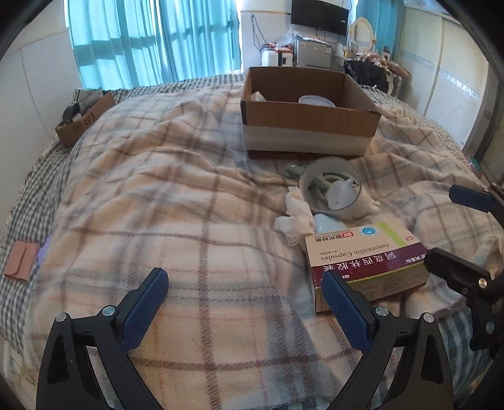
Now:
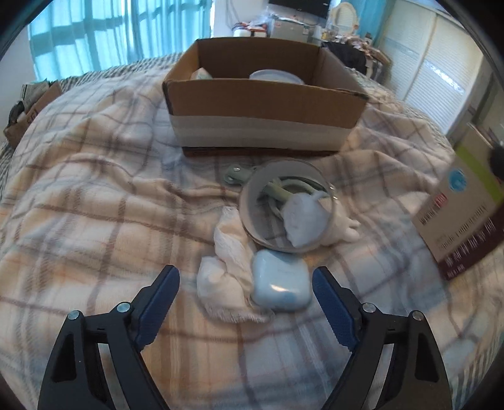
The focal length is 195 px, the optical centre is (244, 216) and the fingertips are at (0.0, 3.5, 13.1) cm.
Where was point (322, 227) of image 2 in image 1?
[354, 198]
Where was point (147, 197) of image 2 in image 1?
[232, 178]
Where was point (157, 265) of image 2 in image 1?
[244, 219]
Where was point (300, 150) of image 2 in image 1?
[334, 155]
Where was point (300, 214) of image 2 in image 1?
[339, 193]
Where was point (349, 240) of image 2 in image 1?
[373, 212]
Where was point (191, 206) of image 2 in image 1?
[261, 189]
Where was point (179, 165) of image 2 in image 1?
[247, 163]
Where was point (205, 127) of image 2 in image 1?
[269, 136]
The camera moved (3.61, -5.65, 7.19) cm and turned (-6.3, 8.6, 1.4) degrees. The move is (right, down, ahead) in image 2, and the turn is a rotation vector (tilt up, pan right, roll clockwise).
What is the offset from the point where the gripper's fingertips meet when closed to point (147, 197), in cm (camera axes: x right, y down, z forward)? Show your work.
Match in image 1: (232, 178)
Lens distortion: too large to triangulate
Estimated depth ~ 17.4 cm
Right of the camera ~ -9.6 cm
Down from the camera ~ -1.8 cm
From the fingertips = (right, down, depth) - fingertips = (-9.6, -1.8, 17.4) - (0.0, 3.5, 13.1) = (-9.6, -5.3, 4.3) cm
Between the fingers? no
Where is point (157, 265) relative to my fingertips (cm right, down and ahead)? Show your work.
Match in image 1: (244, 219)
Lens distortion: too large to triangulate
Estimated depth ~ 13.6 cm
Right of the camera ~ -6.8 cm
Down from the camera ~ 3.8 cm
From the fingertips = (right, down, depth) - fingertips = (-6.8, 3.8, 13.6) - (0.0, 3.5, 13.1) = (-6.8, 0.3, 0.5) cm
Between the fingers? no
